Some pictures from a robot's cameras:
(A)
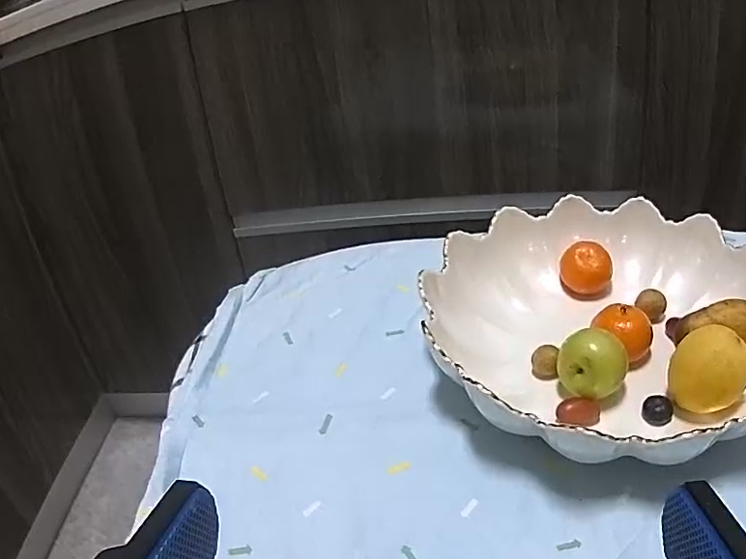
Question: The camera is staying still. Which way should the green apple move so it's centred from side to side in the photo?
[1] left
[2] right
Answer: 1

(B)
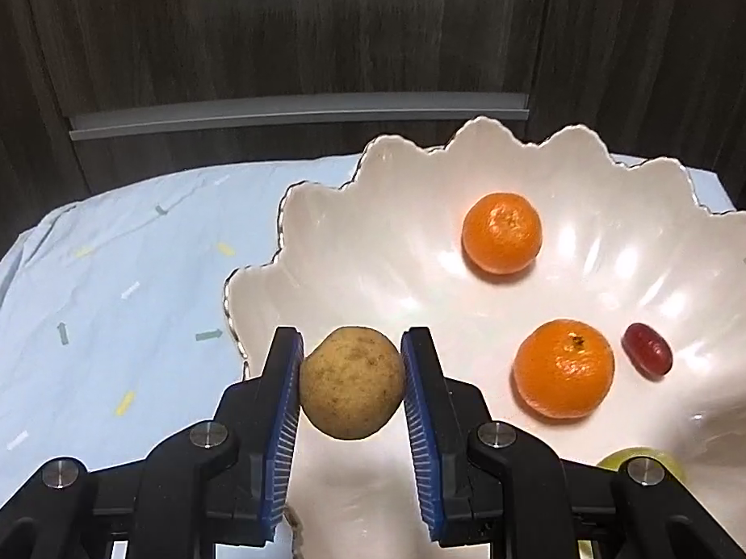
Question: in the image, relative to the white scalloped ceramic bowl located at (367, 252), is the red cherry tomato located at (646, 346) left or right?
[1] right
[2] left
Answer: 1

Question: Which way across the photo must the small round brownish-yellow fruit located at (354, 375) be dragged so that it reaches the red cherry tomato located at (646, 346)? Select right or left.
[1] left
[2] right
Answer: 2

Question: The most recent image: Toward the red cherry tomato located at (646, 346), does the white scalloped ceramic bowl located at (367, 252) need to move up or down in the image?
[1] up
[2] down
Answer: 2

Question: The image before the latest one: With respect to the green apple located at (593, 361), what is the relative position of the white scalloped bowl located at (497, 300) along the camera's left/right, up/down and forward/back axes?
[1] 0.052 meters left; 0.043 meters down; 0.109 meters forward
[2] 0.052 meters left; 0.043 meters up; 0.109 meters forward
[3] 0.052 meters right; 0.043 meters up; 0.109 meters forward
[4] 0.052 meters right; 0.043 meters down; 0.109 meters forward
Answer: 2

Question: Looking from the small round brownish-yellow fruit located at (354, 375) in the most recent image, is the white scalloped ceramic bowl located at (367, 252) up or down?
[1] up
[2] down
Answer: 1

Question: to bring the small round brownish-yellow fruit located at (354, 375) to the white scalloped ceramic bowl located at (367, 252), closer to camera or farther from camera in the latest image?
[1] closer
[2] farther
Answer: 2

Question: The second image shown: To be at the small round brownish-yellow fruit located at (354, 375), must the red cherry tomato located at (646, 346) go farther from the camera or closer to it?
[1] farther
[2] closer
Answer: 2

